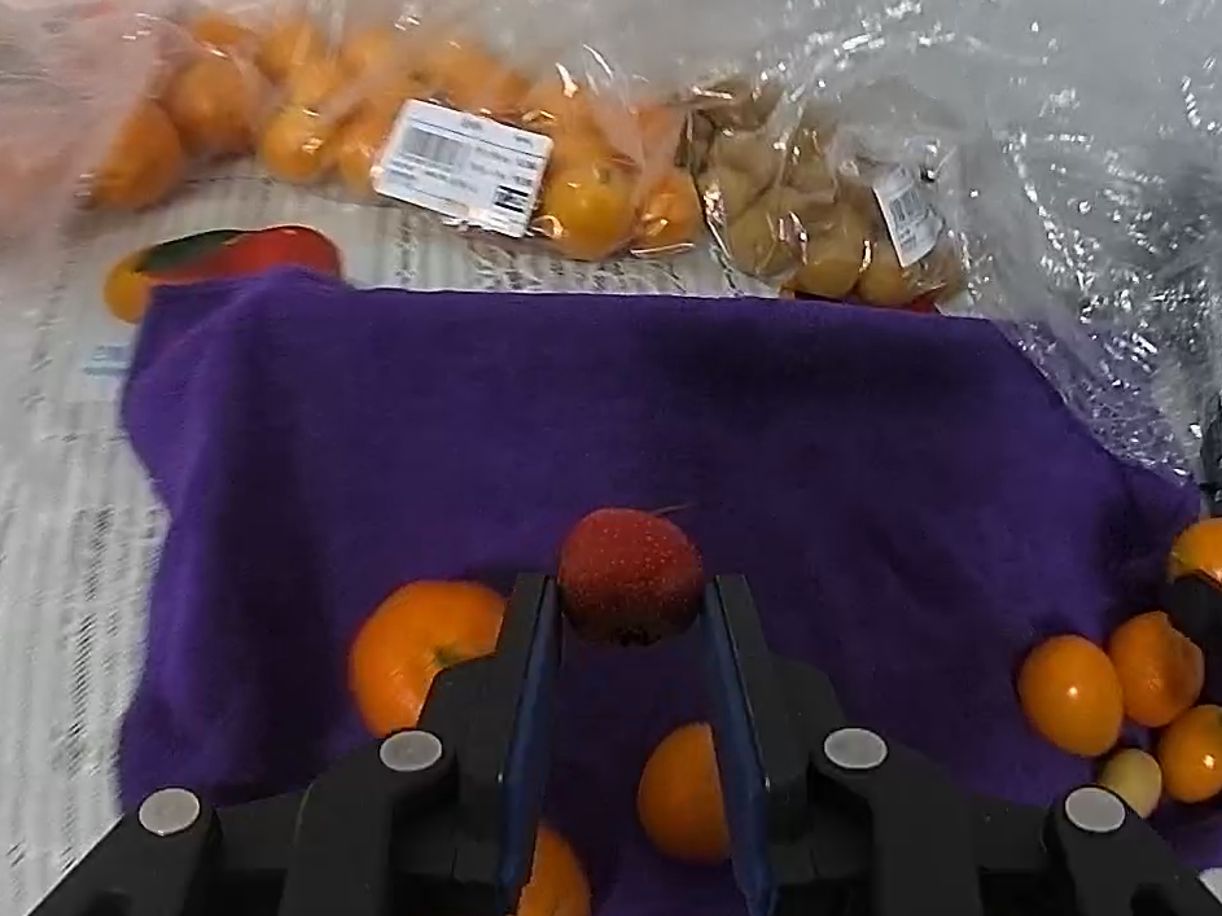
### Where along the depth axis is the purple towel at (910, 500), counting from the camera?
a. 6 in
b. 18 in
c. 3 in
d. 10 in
d

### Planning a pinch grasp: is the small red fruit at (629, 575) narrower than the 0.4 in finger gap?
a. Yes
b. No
b

